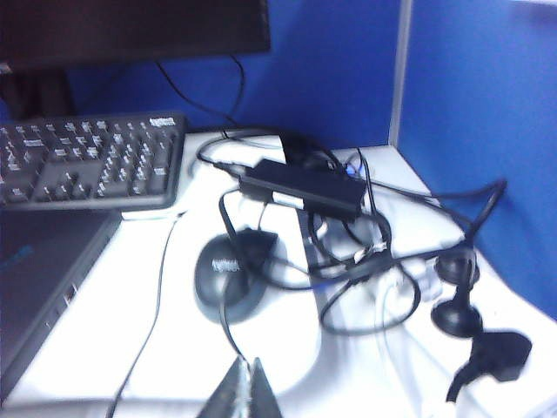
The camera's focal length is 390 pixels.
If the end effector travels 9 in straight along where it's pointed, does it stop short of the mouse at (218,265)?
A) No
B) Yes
A
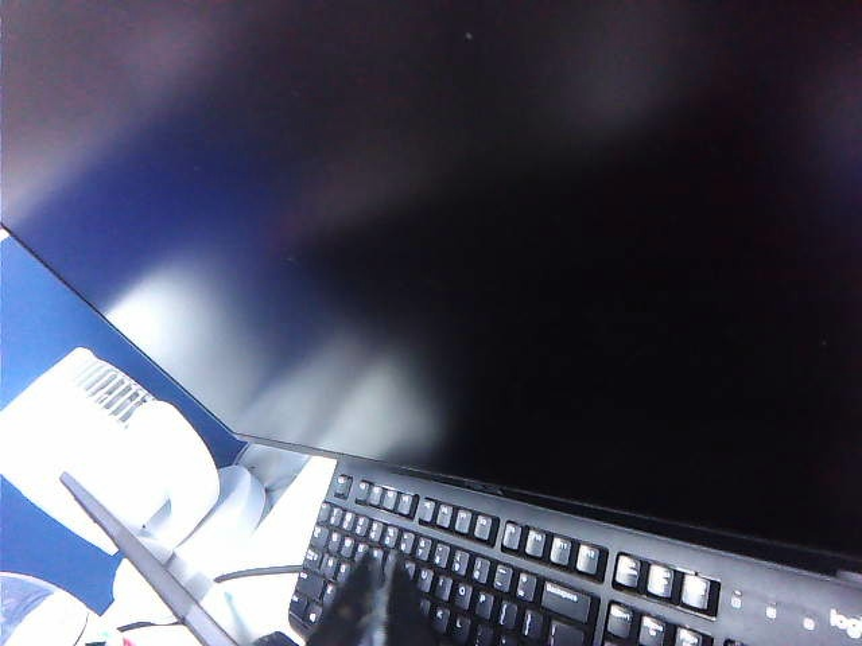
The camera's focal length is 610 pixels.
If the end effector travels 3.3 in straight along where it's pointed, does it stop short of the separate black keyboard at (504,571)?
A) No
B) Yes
B
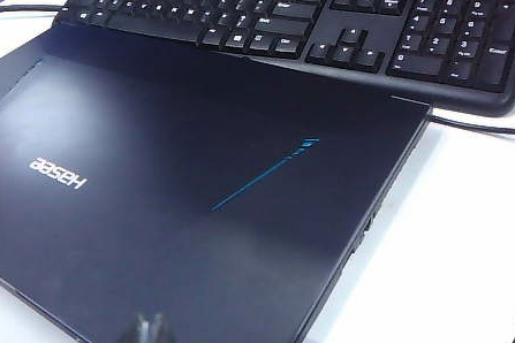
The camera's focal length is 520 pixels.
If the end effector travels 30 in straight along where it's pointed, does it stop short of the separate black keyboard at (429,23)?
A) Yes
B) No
B
